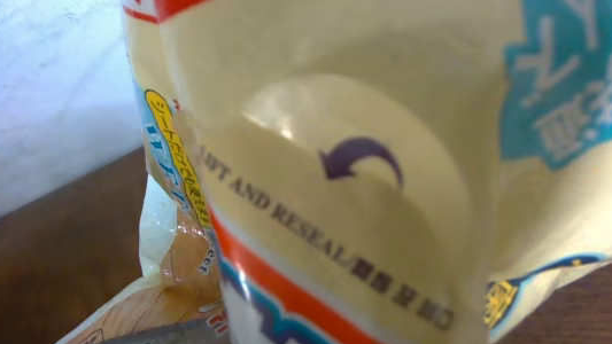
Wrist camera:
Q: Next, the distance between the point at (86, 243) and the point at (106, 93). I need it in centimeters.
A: Roughly 16.8 cm.
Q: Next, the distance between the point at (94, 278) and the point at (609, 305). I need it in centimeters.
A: Roughly 37.7 cm.
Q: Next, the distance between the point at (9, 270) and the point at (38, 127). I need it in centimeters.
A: Roughly 24.3 cm.
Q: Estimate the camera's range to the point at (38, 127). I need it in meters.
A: It's roughly 0.326 m from the lens.
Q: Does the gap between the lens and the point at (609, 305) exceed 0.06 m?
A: yes
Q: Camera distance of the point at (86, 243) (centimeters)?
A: Close to 36.9 cm.
